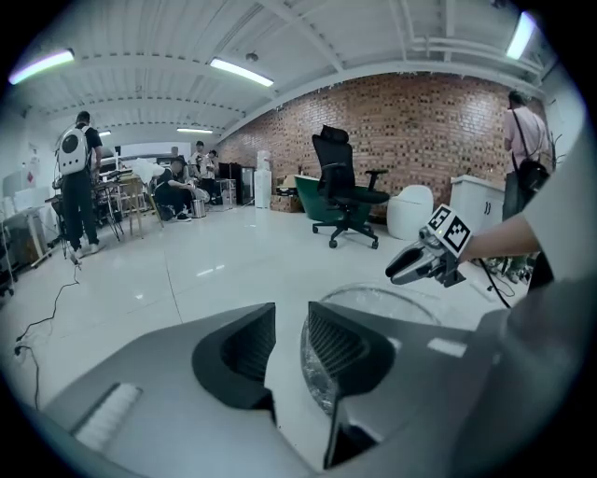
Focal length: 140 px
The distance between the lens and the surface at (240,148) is 3835mm.
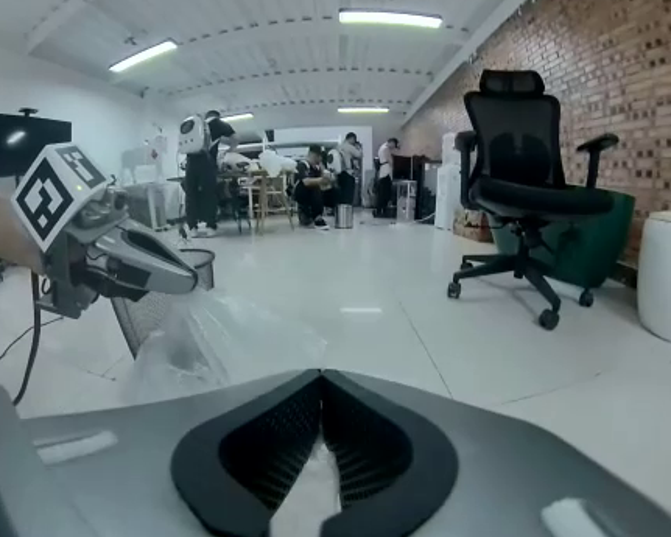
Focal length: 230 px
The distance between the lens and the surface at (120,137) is 2900mm.
